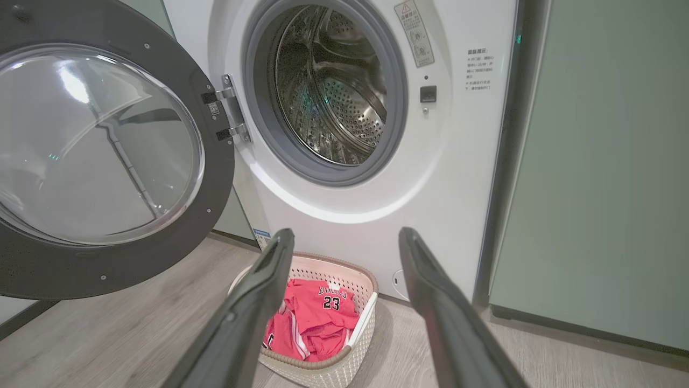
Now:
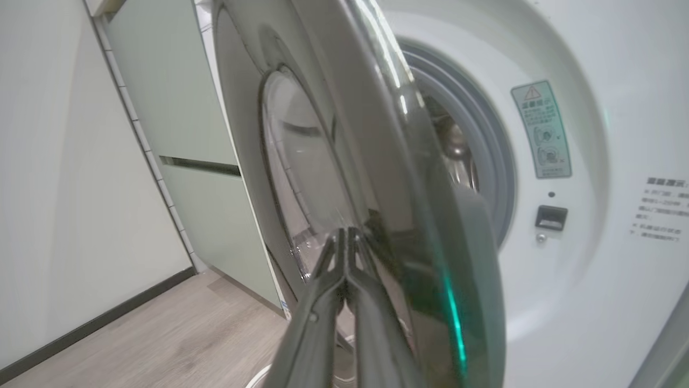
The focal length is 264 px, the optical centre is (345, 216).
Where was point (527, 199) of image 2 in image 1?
[413, 84]
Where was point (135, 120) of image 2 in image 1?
hidden
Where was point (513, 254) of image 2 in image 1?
[412, 127]
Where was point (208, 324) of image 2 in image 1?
[187, 268]
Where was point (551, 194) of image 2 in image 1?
[426, 77]
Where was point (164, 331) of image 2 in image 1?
hidden
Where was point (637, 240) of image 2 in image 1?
[470, 93]
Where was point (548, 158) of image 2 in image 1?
[421, 52]
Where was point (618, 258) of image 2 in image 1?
[464, 109]
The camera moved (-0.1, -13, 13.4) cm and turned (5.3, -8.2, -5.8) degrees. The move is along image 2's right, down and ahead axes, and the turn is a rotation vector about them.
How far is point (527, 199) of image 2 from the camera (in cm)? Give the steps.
Same point in image 1: (413, 84)
Lens distortion: small
Corrected for the turn = (413, 84) rotated by (-5.3, 8.2, 5.8) degrees = (464, 117)
Disparity in y = 117 - 199 = -82 px
Pixels from centre = 117 - 216 = -99 px
Depth = (focal length × move down - pixels from centre × move ahead) / disparity = (264 × (-13) - (-99) × 13.4) / (-82) = (-3432 - (-1326.6)) / (-82) = -2105.4 / (-82) = 25.7 cm
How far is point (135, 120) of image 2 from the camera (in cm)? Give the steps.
Same point in image 1: hidden, so can't triangulate
Estimated depth ≈ 85.8 cm
